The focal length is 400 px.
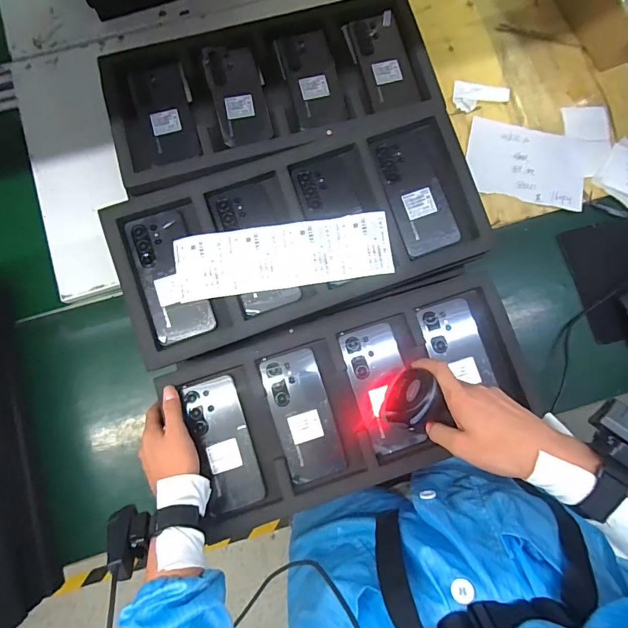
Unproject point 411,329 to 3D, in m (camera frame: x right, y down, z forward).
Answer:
(0.134, 0.021, 0.558)

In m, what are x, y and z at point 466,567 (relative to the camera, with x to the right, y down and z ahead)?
(0.151, 0.250, 0.397)

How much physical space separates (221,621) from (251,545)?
103.2cm

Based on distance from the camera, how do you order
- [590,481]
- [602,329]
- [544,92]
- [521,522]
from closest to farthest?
[590,481], [521,522], [602,329], [544,92]

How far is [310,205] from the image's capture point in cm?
54.2

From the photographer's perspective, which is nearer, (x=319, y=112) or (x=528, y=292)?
(x=319, y=112)

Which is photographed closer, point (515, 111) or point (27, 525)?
point (27, 525)

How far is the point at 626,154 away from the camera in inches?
28.77

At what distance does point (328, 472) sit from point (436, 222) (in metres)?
0.36

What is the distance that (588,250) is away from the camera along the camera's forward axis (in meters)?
0.72

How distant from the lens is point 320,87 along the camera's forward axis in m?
0.61

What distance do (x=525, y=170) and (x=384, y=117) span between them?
0.31 meters

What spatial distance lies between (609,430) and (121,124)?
27.61 inches

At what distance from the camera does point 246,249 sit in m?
0.52

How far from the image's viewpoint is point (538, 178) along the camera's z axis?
71.7 centimetres

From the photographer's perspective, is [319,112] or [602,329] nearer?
[319,112]

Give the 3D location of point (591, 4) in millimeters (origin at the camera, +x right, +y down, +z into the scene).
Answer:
(511, -570, 742)

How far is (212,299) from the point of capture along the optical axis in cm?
52.3

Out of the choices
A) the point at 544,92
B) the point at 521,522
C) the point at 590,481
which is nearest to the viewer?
the point at 590,481

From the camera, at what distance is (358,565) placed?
45.9 centimetres

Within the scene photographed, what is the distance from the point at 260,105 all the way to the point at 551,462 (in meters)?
0.59

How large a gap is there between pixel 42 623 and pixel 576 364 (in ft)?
5.62

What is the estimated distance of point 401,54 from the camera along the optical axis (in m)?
0.62
